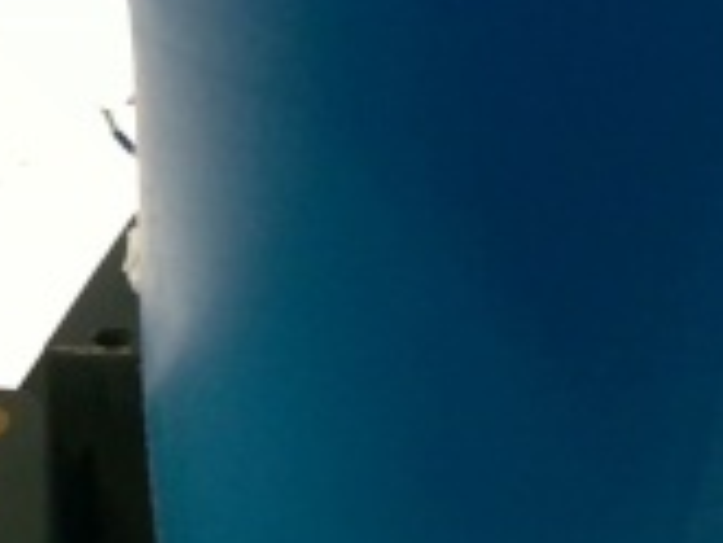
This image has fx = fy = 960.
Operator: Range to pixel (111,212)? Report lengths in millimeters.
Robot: 247 mm or so.
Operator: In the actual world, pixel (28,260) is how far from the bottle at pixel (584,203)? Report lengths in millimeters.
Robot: Roughly 209 mm.
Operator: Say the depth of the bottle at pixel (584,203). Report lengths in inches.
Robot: Its depth is about 1.5 in.
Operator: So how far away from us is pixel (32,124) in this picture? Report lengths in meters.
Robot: Estimated at 0.286 m.
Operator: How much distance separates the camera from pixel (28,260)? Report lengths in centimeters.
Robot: Pixel (28,260) sits about 22.9 cm away.
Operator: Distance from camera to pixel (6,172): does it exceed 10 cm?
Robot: yes
